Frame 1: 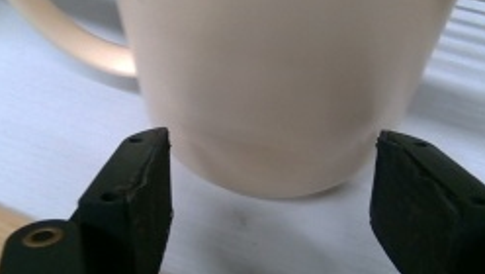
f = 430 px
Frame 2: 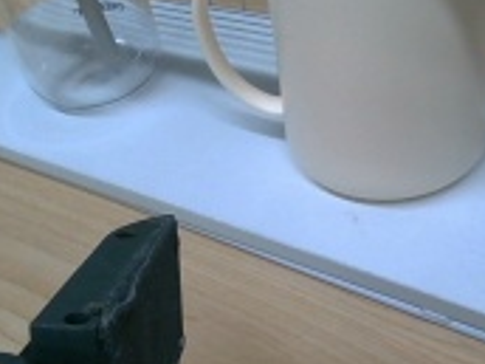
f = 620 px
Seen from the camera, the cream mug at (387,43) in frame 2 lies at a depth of seven inches.
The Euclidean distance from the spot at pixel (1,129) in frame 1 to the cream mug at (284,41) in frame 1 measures five inches.
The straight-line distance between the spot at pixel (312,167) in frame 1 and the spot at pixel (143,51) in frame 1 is two inches.
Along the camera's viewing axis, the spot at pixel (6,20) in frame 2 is twelve inches out.
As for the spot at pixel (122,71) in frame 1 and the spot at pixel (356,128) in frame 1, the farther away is the spot at pixel (122,71) in frame 1.
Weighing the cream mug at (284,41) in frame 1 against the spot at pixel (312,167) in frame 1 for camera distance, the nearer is the cream mug at (284,41) in frame 1.
